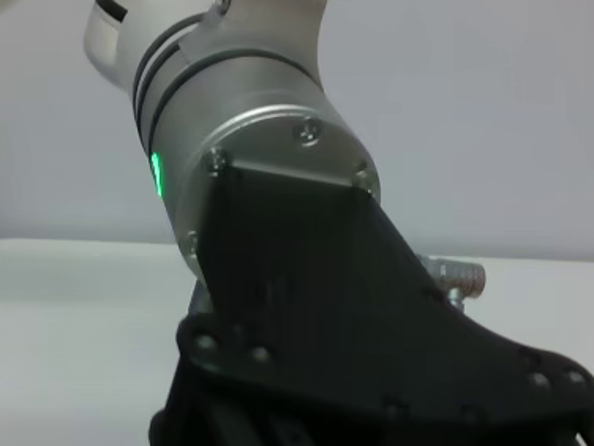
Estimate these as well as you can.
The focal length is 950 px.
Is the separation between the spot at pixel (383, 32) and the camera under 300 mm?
no
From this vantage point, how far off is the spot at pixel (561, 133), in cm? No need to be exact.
roughly 76 cm
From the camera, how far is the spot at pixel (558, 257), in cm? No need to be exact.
roughly 80 cm
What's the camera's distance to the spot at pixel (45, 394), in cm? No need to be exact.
roughly 57 cm
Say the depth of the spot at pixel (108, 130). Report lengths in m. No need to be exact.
roughly 0.73 m
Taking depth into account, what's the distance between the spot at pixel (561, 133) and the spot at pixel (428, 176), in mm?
roughly 105 mm
